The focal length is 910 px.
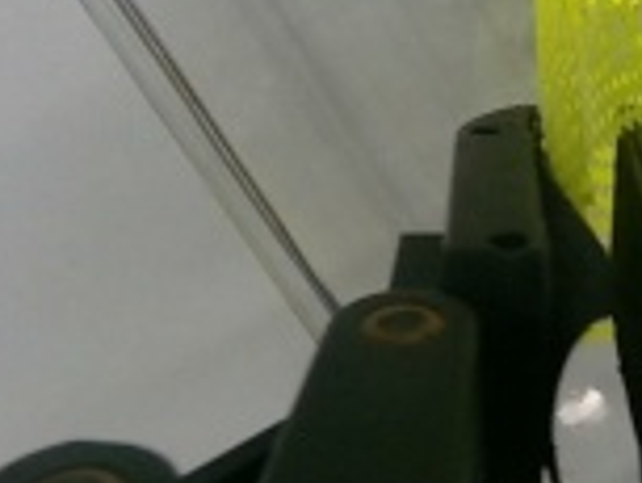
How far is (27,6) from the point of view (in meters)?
0.149

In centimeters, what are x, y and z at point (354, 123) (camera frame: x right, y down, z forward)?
(0.6, -1.9, 14.9)

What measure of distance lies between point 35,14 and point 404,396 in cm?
10.4

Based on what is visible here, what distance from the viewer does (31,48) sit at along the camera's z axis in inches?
5.93

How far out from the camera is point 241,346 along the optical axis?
159 millimetres

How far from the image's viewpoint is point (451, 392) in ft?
0.228

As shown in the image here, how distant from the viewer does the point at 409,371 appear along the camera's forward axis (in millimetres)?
73

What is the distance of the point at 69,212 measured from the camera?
156mm

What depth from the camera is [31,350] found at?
162 mm

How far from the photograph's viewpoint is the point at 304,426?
0.068m

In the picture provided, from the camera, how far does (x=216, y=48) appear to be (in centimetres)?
14.8

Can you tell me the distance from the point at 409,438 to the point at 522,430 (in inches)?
0.89

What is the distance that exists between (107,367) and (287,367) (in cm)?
2.9

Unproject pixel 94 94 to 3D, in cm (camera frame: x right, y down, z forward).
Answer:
(-3.4, -2.3, 15.1)

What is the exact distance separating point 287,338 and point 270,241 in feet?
0.055

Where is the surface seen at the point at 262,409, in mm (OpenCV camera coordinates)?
(-9, 29, 161)

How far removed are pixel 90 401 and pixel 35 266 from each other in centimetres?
2.4
